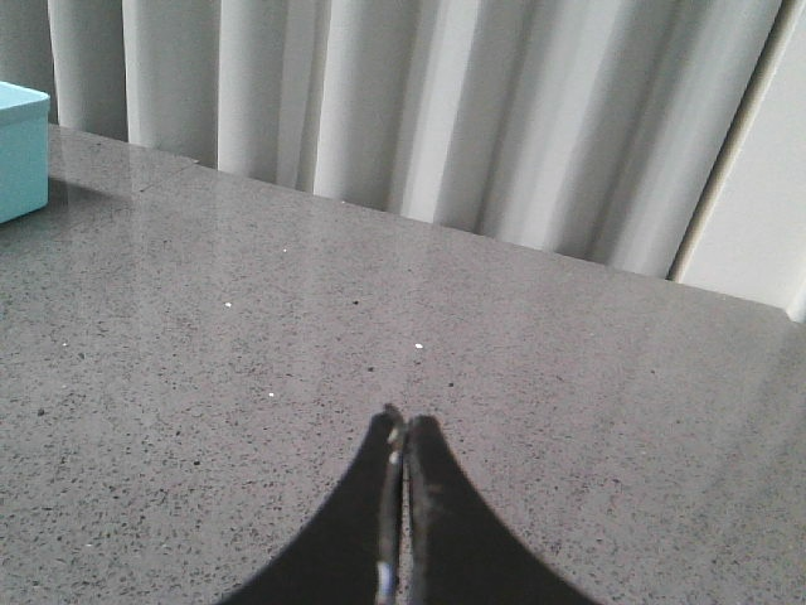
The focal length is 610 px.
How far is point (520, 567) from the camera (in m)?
0.07
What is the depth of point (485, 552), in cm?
7.0
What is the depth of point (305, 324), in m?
0.48
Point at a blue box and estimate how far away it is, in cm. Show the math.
Location: (23, 106)
Edges: (24, 88), (24, 213)
Apparent size = 213 - 88 = 125 px
Actual size ~ 10.9 cm
Distance = focal length * actual size / apparent size = 610 * 10.9 / 125 = 53.2 cm
